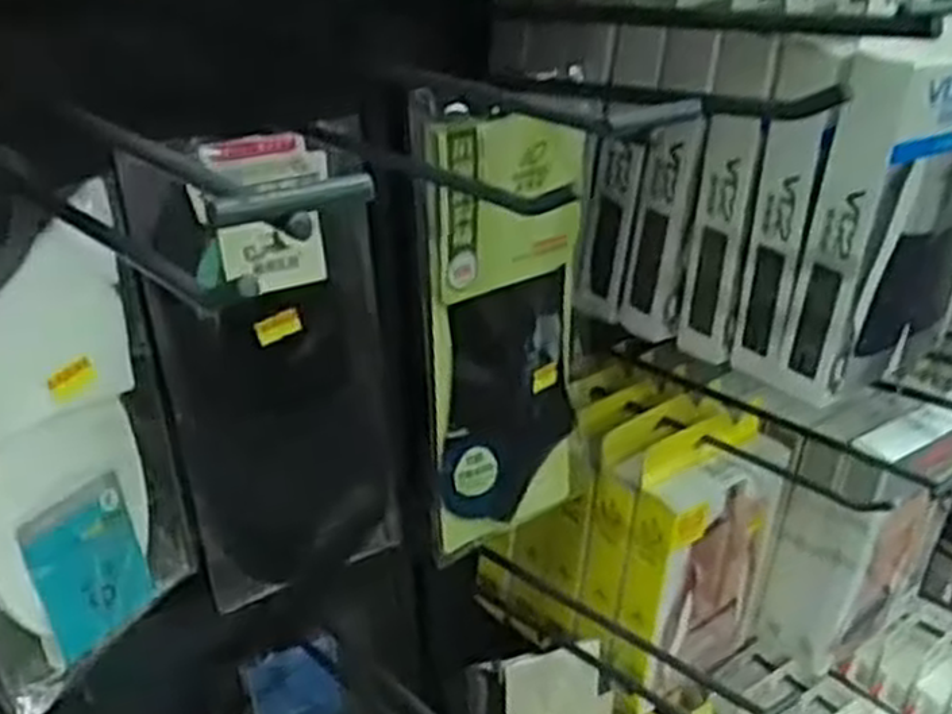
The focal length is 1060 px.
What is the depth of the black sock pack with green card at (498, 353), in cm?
56.7
